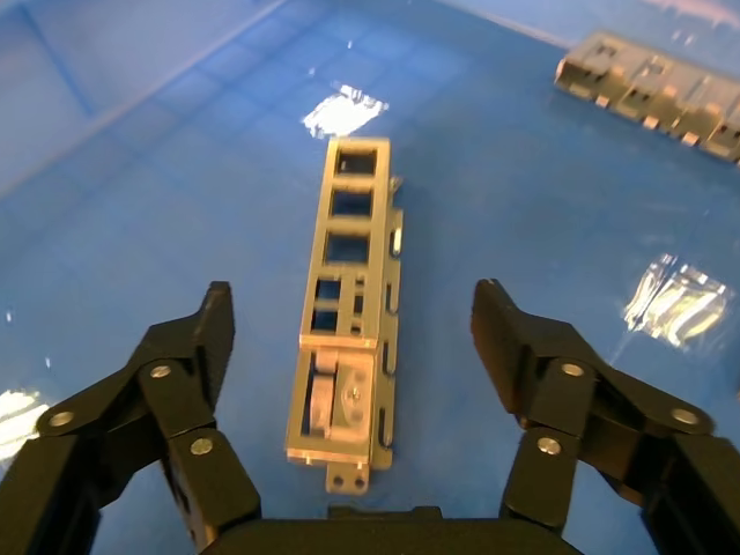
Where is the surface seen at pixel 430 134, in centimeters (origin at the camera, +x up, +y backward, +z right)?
(7.2, -25.8, 3.0)

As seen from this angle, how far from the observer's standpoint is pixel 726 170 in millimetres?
247

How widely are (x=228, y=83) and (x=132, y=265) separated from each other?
121 mm

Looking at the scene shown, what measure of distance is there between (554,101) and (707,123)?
0.068 meters

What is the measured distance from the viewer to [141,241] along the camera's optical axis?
22.4 centimetres

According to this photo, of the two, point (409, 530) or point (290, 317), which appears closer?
point (409, 530)

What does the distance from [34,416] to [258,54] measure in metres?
0.221

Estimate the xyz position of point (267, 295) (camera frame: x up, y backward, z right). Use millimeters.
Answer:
(-8, -212, -44)

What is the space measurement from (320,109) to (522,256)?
0.422ft

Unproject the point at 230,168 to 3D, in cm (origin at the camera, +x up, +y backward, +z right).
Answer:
(5.4, -24.6, -7.0)

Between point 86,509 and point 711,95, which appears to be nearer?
point 86,509

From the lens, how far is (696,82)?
0.834 ft

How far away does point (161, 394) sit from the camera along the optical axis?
3.95 inches

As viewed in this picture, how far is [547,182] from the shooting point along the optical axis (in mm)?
244

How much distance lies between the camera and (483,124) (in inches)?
10.31

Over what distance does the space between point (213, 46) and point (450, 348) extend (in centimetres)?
22.5

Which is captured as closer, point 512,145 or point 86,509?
point 86,509

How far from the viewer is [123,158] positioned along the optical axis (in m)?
0.248

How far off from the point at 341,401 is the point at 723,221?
189mm

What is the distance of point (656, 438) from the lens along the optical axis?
0.103m

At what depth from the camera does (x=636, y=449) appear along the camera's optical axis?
0.107m
